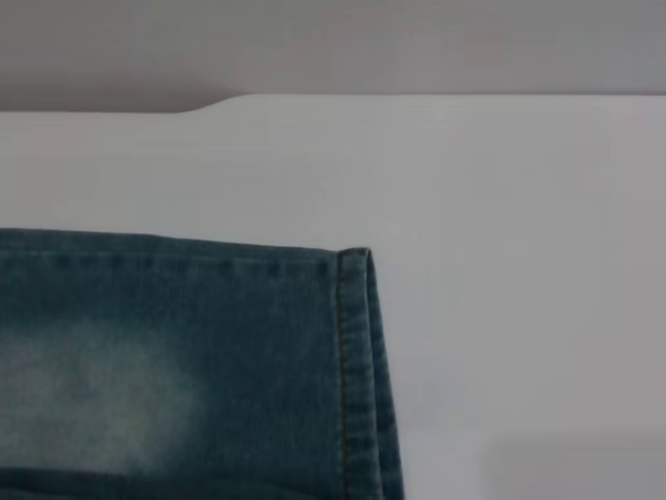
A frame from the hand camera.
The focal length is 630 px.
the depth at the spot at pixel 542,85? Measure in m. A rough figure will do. Close to 0.45 m.
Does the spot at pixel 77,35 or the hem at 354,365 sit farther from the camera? The spot at pixel 77,35, I'd say.
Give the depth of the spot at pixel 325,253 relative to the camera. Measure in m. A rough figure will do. Roughly 0.36 m from the viewpoint.
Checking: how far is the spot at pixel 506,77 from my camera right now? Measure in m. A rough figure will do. Around 0.44 m.
